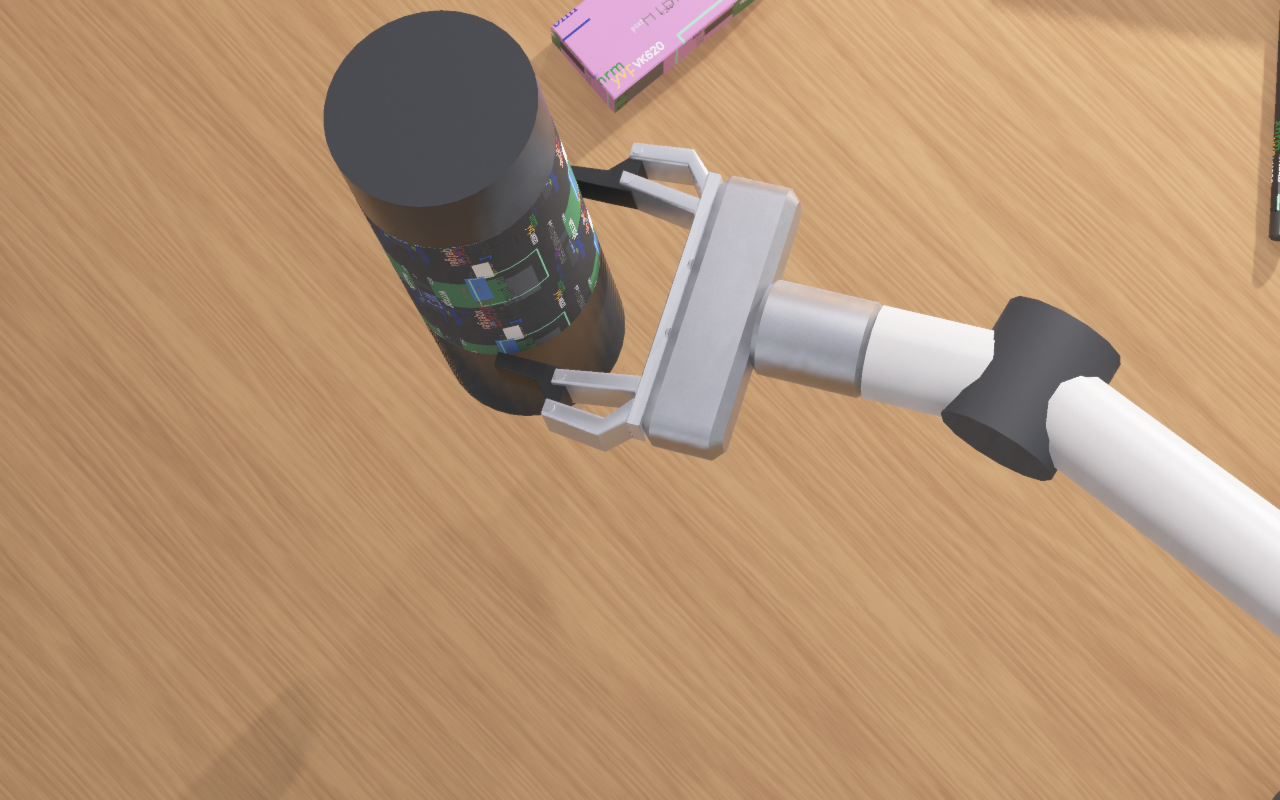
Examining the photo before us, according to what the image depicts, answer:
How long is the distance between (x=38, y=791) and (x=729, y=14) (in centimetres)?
54.2

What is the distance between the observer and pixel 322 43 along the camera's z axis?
1486mm

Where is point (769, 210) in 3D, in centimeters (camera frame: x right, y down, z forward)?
(5.7, -8.4, 122.7)

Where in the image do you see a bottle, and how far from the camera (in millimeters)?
(474, 200), 1095 millimeters

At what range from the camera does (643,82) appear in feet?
4.810

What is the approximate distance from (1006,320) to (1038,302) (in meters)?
0.017

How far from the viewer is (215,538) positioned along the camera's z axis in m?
1.433

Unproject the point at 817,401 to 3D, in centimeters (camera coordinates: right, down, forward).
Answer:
(9.3, 0.1, 144.6)

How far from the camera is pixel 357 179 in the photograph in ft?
3.608

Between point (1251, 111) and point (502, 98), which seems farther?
point (1251, 111)

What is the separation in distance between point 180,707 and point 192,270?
23.0cm

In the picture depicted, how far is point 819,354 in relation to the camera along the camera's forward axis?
119.4 centimetres

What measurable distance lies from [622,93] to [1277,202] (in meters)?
0.350

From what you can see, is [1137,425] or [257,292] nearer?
[1137,425]

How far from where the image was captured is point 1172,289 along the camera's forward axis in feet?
4.782

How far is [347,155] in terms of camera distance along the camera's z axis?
110.4 centimetres

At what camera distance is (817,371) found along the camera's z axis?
1198 millimetres
